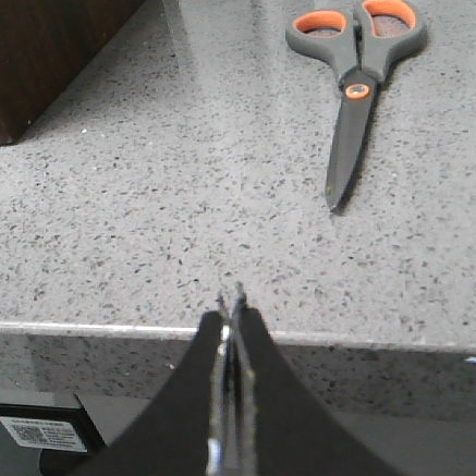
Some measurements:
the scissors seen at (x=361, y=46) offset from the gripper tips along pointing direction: 0.219 m.
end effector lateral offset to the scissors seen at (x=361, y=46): Right by 0.077 m.
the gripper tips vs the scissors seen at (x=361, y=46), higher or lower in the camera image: Lower.
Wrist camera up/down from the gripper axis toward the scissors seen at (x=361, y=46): Up.
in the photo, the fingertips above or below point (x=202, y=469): Above.
